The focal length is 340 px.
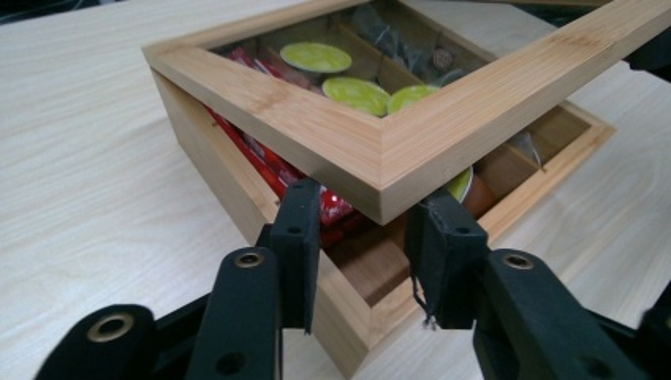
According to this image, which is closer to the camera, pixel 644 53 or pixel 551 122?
pixel 644 53

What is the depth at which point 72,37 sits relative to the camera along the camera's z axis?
382mm

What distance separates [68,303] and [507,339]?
0.805 feet

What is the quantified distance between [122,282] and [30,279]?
57 mm

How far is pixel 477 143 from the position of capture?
0.099 meters

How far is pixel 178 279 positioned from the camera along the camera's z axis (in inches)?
8.73

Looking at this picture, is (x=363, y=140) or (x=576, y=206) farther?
(x=576, y=206)

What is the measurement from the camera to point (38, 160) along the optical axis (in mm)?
272

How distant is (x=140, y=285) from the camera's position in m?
0.218

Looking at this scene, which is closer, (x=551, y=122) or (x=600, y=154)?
(x=551, y=122)

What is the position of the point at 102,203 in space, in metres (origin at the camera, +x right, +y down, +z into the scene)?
(-0.173, 0.010, 0.252)

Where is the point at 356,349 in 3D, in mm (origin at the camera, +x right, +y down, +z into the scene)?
(9, 69, 149)

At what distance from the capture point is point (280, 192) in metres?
0.189

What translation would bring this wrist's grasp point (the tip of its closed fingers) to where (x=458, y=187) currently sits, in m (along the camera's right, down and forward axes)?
(0.066, -0.009, 0.098)

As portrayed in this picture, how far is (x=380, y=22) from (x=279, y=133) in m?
0.229

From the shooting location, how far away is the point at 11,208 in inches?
9.63

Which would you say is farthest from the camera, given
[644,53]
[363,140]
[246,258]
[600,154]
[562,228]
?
[600,154]

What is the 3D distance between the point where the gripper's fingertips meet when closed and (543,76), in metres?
0.090

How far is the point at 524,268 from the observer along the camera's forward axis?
6.8 cm

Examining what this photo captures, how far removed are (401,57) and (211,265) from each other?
224 millimetres

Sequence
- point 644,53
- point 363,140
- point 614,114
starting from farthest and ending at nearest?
point 614,114 > point 644,53 > point 363,140

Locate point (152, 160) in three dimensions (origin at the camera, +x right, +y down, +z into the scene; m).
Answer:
(-0.150, -0.024, 0.280)

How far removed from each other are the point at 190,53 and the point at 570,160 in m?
0.241

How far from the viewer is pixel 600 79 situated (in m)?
0.404

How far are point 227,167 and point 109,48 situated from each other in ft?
0.985

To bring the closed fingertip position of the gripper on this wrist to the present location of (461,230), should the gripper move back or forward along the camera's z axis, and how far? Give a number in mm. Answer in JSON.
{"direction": "back", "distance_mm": 38}

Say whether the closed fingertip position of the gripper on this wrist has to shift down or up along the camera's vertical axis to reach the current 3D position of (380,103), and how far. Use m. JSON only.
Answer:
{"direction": "up", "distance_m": 0.066}
